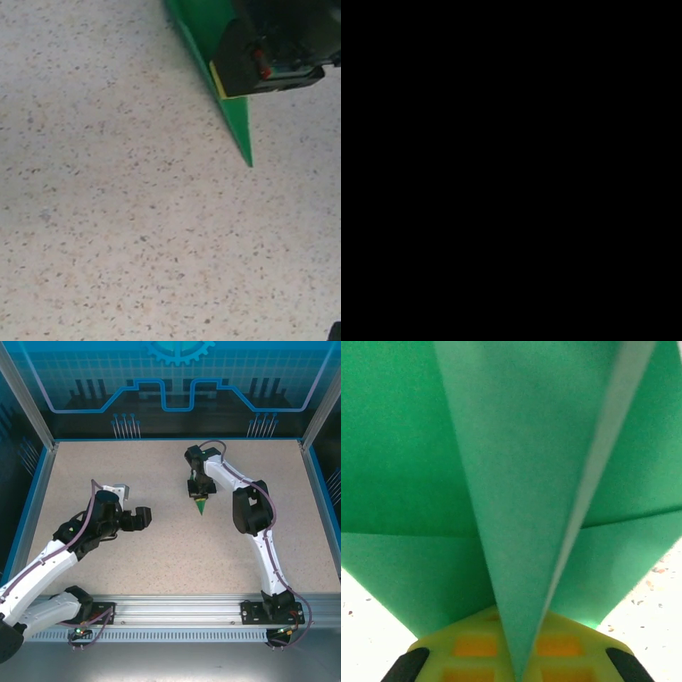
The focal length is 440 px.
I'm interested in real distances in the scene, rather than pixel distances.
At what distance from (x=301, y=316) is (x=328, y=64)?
0.629 feet

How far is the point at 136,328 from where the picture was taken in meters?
0.294

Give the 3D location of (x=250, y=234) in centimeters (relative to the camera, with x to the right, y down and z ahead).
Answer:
(6.3, 5.2, 36.6)

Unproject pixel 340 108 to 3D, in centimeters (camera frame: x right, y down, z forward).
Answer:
(16.9, -6.2, 47.5)

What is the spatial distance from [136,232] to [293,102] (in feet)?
0.722

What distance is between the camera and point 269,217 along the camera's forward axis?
38.1cm

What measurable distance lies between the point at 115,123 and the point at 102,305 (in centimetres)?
13.8

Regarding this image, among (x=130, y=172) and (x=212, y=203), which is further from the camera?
(x=212, y=203)

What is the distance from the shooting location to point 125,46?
1.235ft

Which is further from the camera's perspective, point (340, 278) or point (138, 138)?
point (340, 278)

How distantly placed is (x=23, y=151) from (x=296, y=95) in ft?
0.904

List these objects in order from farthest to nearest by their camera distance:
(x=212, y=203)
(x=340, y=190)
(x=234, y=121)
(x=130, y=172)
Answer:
(x=340, y=190), (x=234, y=121), (x=212, y=203), (x=130, y=172)

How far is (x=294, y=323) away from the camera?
35.5 centimetres

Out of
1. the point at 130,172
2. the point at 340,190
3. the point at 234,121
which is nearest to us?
the point at 130,172

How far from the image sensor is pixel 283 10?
0.304 m

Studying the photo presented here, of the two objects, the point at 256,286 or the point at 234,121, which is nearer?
the point at 256,286

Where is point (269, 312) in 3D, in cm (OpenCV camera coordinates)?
(7.4, 10.8, 34.8)

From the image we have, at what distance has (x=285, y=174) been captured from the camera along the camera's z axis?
1.336 feet

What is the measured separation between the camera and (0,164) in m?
0.290

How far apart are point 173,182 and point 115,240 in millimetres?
69

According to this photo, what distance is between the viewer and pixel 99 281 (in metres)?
0.294

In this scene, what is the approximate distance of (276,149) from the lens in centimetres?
41.3

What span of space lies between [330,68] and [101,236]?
322 mm
